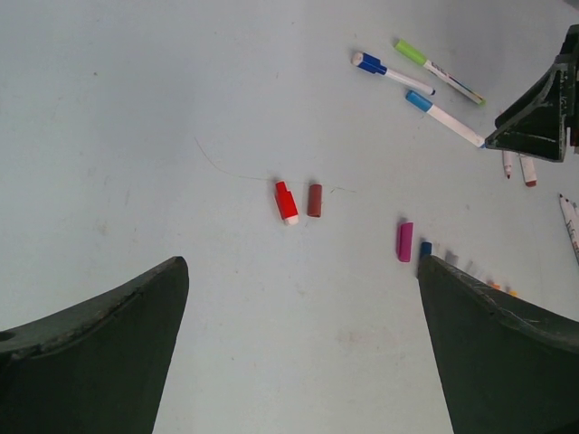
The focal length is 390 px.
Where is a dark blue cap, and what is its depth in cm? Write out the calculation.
Pixel: (366, 62)
Opposite edges: (354, 57), (387, 71)
Size in the image = √((387 - 354)² + (71 - 57)²) = 36 px
True size ≈ 4.0 cm
Distance = focal length × true size / size in the image = 390 × 4.0 / 36 = 43.3 cm
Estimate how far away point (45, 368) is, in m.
0.067
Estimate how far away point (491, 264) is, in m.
0.459
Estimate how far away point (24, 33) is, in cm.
30.1
